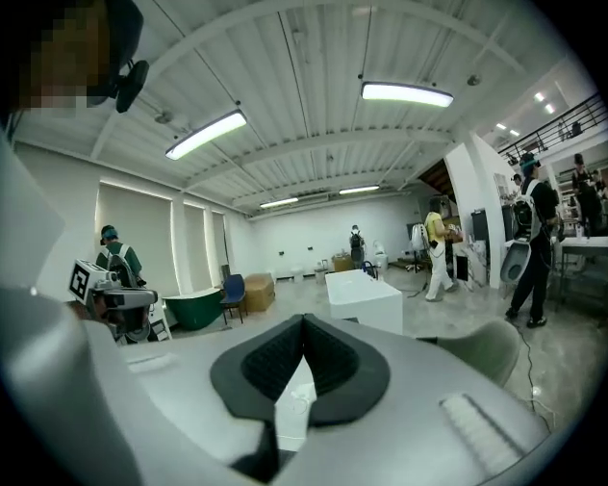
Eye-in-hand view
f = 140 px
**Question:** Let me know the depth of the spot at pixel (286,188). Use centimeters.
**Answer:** Around 395 cm

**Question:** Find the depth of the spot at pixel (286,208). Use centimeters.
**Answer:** Around 482 cm

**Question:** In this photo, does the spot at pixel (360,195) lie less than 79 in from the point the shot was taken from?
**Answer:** No

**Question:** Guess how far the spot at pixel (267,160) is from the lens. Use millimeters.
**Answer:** Around 2281 mm

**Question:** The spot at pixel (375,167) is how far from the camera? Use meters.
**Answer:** Around 3.45 m

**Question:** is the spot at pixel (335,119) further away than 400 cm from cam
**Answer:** No

